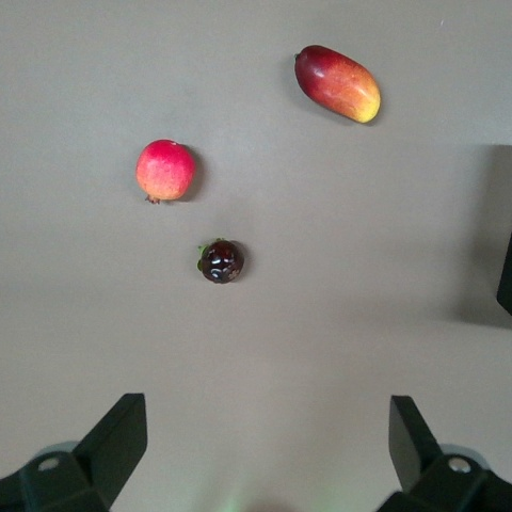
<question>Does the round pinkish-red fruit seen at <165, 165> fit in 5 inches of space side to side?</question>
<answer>yes</answer>
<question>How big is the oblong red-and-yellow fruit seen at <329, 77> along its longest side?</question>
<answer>4.6 inches</answer>
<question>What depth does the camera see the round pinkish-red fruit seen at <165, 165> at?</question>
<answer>20.6 inches</answer>
